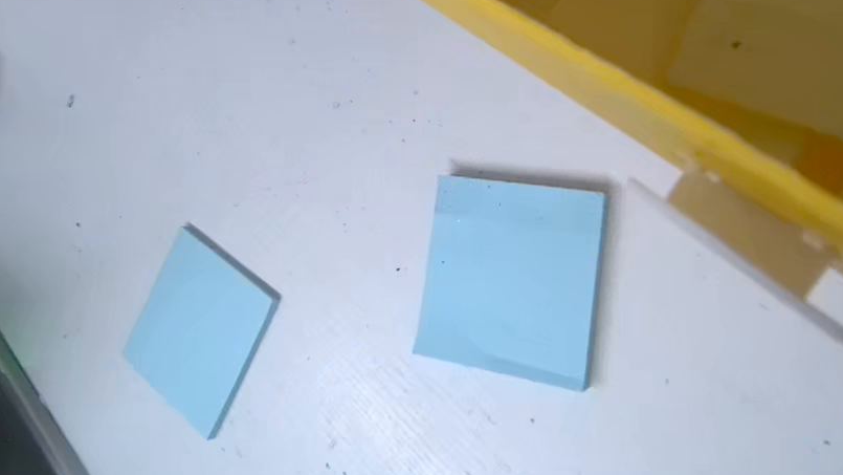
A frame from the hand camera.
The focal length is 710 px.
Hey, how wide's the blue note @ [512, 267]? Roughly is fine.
7 centimeters

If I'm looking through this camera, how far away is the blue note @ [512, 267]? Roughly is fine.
30 centimeters

